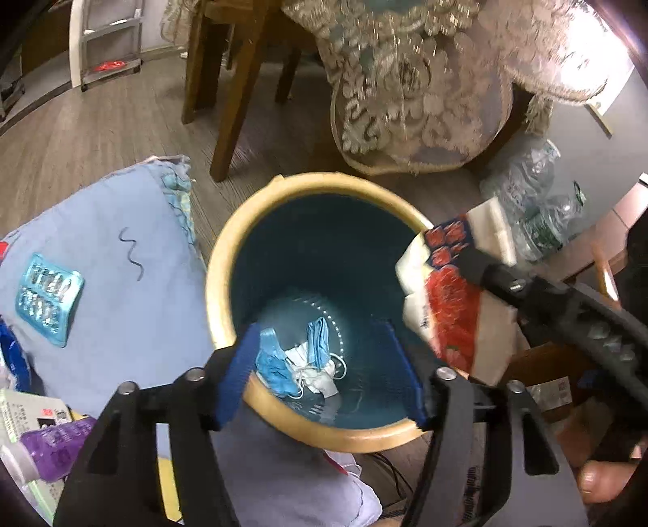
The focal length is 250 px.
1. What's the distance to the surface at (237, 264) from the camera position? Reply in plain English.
That's 18.8 centimetres.
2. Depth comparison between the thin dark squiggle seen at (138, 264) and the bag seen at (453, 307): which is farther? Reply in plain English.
The thin dark squiggle is further away.
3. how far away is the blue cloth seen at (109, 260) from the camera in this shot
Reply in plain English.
About 15.9 centimetres from the camera.
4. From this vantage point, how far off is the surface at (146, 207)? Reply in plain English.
That's 19.2 centimetres.
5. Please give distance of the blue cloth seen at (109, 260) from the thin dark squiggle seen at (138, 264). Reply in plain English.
roughly 3.2 centimetres
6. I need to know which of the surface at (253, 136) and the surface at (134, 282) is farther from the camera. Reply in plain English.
I'd go with the surface at (253, 136).
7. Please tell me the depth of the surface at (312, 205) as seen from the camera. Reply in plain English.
Approximately 25.7 centimetres.
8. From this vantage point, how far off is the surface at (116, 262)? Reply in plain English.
16.1 centimetres.
